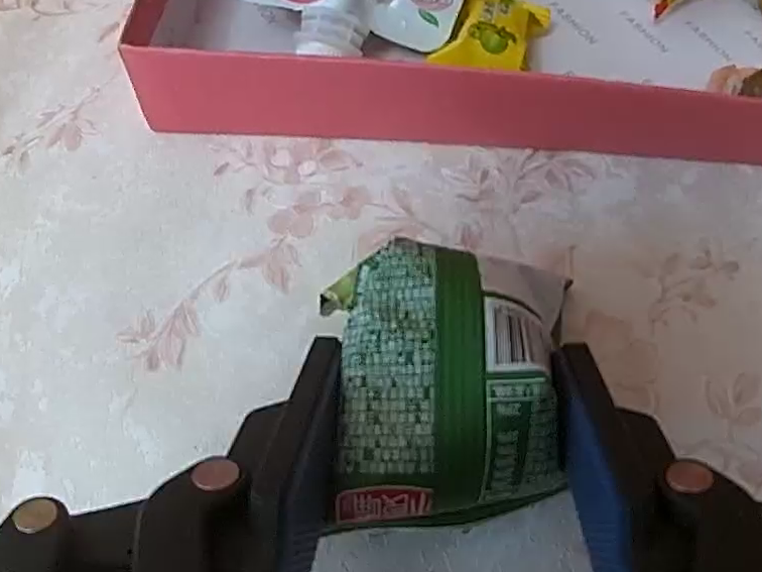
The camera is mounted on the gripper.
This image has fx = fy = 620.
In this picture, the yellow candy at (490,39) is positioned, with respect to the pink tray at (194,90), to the right.
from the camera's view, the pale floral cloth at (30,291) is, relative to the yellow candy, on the left.
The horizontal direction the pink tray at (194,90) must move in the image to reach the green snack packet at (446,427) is right.
